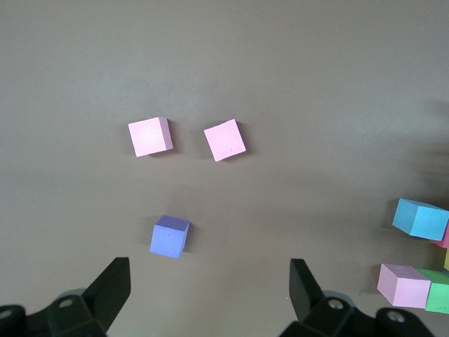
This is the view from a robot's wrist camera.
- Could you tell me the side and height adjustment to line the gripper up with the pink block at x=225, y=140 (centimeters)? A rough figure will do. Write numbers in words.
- Right one centimetre / up nine centimetres.
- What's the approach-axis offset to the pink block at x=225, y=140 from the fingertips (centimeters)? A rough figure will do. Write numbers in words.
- Thirty-five centimetres.
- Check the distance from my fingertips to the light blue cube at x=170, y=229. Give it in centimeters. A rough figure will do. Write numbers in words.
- Thirty-eight centimetres.
